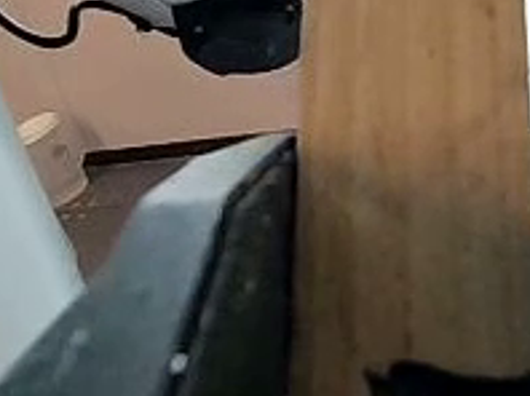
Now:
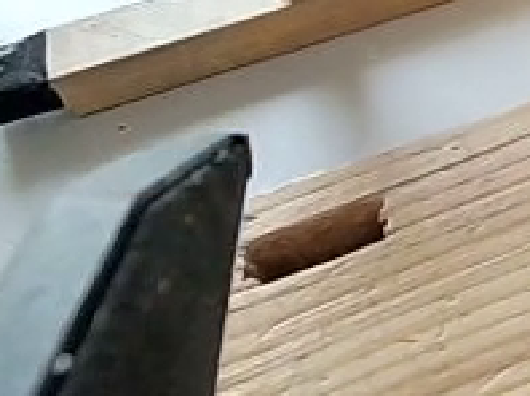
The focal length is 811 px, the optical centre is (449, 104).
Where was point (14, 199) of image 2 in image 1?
out of view
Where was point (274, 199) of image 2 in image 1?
out of view
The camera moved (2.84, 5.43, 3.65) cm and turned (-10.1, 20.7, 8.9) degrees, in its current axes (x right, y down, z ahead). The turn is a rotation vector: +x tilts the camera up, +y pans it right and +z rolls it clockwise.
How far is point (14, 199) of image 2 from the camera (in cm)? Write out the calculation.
Match in image 1: out of view, so can't triangulate
Depth ≈ 27.2 cm
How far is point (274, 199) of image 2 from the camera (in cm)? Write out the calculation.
Match in image 1: out of view, so can't triangulate
Depth ≈ 21.8 cm
